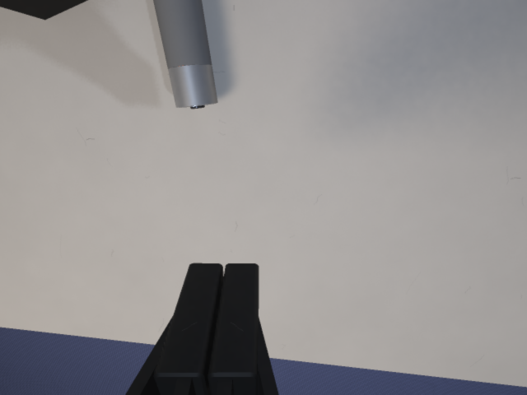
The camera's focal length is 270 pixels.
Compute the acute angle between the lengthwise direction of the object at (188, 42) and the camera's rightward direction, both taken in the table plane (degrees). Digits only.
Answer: 84
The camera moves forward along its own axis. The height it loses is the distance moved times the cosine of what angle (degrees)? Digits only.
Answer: 22
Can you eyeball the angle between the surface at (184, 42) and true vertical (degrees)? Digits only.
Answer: 77
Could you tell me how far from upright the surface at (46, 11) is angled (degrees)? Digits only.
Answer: 0
